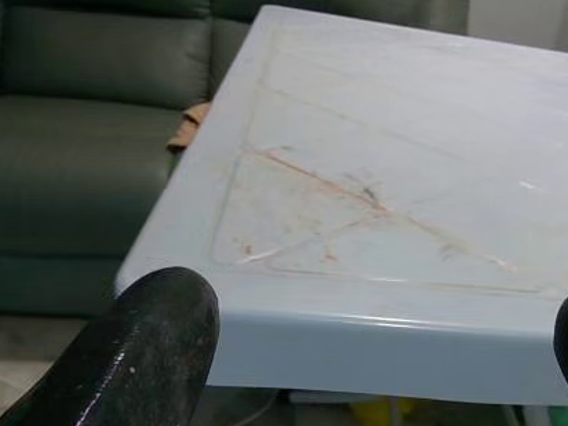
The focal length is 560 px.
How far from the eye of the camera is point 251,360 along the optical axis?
23.3 centimetres

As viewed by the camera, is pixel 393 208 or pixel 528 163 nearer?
pixel 393 208

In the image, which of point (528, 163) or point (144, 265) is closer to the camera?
point (144, 265)

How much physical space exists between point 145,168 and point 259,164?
2.270 feet

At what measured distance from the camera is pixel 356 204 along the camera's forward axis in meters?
0.33

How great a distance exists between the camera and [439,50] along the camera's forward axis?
778 mm

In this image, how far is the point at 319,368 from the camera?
23.2 centimetres

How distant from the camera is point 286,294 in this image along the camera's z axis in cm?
24.3

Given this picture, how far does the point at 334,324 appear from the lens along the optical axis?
9.00 inches

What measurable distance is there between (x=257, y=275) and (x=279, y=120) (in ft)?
0.72

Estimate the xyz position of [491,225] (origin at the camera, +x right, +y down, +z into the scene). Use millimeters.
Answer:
(124, 7, 322)

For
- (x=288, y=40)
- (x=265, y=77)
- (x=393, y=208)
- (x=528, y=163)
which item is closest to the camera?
(x=393, y=208)

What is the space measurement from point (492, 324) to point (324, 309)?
0.07 meters

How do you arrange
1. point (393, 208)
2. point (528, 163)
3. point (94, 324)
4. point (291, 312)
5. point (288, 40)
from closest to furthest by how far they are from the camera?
point (94, 324), point (291, 312), point (393, 208), point (528, 163), point (288, 40)

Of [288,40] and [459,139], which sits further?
[288,40]

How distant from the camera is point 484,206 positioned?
0.34 meters

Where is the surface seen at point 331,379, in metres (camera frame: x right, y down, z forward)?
(0.020, 0.071, 0.233)

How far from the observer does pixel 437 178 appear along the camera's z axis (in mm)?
379

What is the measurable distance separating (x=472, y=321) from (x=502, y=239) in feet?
0.29

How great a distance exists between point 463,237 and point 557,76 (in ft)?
1.77

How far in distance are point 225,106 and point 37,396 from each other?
0.41 meters

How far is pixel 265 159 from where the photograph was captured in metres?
0.38

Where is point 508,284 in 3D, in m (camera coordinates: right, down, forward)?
(0.112, 0.035, 0.266)
